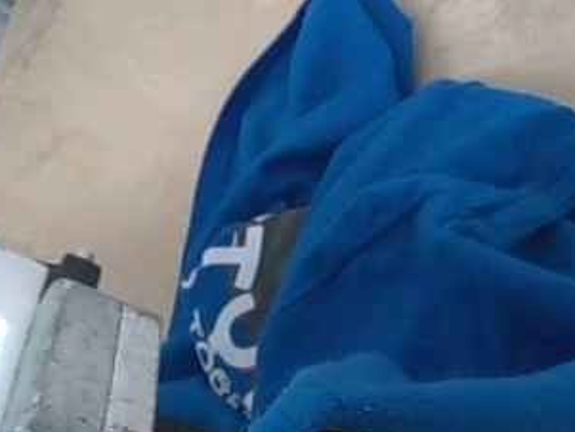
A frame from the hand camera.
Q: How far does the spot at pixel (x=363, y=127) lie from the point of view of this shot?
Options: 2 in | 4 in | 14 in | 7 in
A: 14 in
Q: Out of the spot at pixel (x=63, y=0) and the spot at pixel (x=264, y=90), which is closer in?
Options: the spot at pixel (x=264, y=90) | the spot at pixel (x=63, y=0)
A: the spot at pixel (x=264, y=90)
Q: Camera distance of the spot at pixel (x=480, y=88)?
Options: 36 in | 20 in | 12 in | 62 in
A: 12 in
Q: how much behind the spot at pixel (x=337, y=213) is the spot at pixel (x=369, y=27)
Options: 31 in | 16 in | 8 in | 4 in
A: 4 in
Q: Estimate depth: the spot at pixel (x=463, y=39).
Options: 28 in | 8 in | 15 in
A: 15 in
